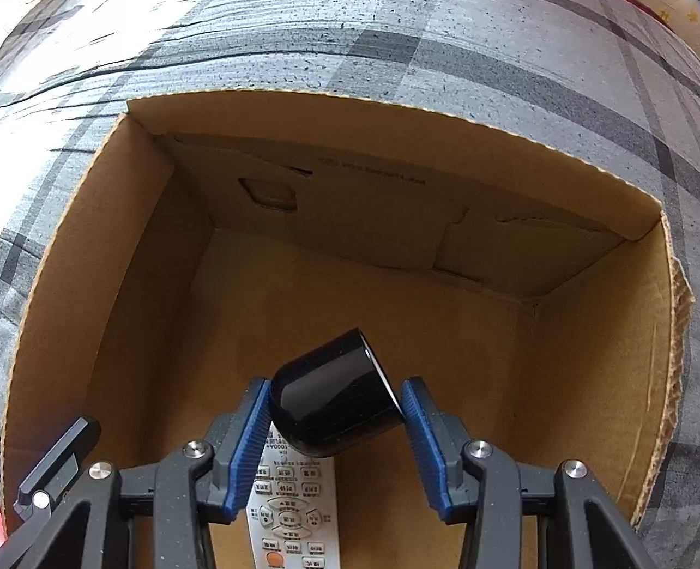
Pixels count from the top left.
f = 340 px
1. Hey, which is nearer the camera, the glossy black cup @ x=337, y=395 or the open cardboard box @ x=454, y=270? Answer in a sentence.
Of the glossy black cup @ x=337, y=395 and the open cardboard box @ x=454, y=270, the one in front from the camera's view is the glossy black cup.
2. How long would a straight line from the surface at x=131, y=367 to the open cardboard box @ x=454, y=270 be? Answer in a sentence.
The surface at x=131, y=367 and the open cardboard box @ x=454, y=270 sit about 7.1 in from each other.
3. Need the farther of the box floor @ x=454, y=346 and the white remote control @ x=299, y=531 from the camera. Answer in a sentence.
When the box floor @ x=454, y=346 and the white remote control @ x=299, y=531 are compared by camera distance, the farther is the box floor.
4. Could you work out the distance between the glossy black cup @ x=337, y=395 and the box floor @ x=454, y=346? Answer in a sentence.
The distance of the glossy black cup @ x=337, y=395 from the box floor @ x=454, y=346 is about 3.9 in.
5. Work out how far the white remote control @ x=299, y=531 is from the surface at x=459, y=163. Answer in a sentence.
The white remote control @ x=299, y=531 and the surface at x=459, y=163 sit about 6.9 in from each other.
